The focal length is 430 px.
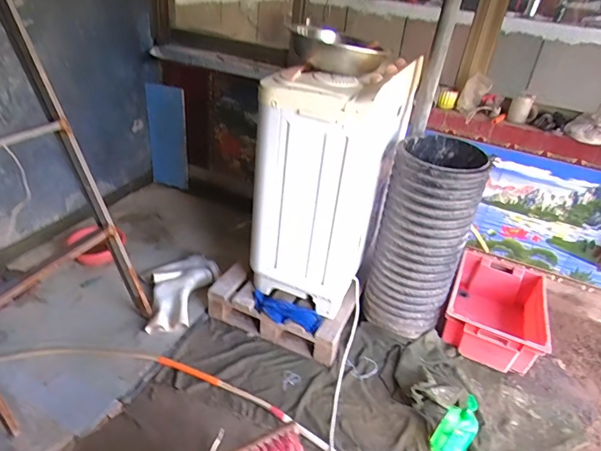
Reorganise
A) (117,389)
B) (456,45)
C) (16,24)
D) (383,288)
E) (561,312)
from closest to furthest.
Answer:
1. (16,24)
2. (117,389)
3. (383,288)
4. (561,312)
5. (456,45)

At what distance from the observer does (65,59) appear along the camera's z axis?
1.90 metres

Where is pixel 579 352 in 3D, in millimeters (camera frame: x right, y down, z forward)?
(1119, 507, 1715)

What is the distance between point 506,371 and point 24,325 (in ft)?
6.06

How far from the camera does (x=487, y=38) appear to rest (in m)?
1.89

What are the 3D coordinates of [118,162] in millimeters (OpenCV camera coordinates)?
(-1000, -347, 2349)

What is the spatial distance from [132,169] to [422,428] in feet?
6.52

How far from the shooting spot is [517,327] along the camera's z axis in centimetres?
199.0

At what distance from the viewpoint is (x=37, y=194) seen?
1.98 metres

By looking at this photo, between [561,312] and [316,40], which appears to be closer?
[316,40]

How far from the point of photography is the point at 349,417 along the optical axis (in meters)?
1.47

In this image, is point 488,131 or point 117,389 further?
point 488,131

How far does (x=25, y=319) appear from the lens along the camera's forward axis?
1694mm

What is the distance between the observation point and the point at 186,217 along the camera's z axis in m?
2.40

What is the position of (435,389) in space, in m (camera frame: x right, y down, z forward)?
(0.474, 0.577, 1.504)

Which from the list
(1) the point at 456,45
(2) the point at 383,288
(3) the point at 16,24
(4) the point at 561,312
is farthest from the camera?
(1) the point at 456,45

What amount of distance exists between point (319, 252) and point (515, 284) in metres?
0.98

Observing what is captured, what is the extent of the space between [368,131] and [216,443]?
3.601ft

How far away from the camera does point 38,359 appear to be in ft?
4.97

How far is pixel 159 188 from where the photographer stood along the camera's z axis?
8.572 ft

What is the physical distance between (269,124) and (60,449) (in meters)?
1.18

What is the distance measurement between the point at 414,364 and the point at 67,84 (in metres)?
1.93
